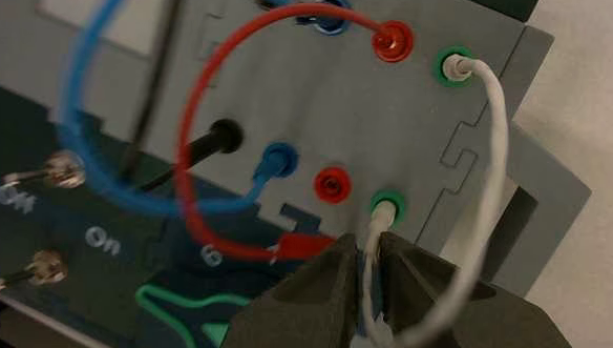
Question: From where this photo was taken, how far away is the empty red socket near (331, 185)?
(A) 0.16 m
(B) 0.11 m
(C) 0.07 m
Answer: A

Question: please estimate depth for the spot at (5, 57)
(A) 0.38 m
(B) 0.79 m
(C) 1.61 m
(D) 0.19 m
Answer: D

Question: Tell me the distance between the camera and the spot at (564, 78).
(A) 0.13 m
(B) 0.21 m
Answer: B

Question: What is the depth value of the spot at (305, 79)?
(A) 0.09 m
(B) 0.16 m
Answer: B

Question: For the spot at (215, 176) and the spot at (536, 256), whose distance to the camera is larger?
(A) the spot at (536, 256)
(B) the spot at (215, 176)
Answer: B

